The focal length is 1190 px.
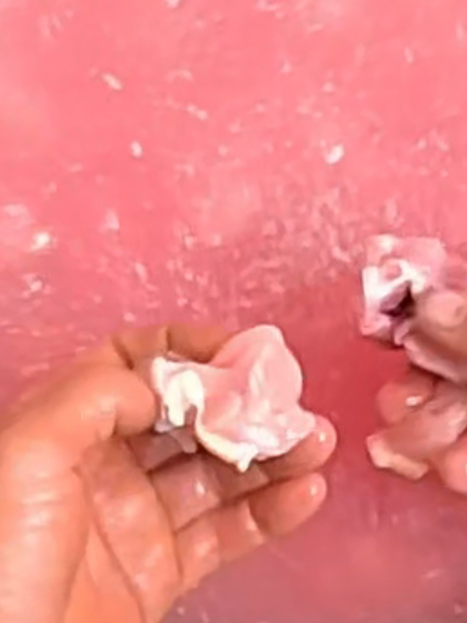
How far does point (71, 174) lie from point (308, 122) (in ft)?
0.272

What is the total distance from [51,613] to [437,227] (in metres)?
0.194

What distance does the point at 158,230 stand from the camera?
41.0 cm

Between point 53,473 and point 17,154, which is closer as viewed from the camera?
point 53,473

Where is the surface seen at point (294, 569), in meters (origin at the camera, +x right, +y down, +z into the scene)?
(0.021, 0.091, 0.412)

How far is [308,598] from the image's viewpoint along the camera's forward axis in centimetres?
40.8

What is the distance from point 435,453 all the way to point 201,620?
11.3 centimetres

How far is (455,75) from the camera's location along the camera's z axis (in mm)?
414

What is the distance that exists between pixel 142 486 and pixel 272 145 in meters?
0.130

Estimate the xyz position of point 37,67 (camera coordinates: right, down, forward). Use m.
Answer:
(-0.067, -0.083, 0.412)

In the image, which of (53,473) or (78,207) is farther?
(78,207)

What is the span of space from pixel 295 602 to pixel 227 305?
10.6 centimetres

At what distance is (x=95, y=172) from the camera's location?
0.410 metres

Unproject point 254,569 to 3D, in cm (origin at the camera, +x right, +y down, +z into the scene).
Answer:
(0.7, 9.1, 41.2)

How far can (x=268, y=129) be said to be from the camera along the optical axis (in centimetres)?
41.1

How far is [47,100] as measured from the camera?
0.412 meters

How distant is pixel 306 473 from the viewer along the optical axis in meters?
0.338

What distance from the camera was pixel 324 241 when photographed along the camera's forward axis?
1.347 ft

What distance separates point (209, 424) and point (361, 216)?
119mm

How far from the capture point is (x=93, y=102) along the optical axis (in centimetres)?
41.2
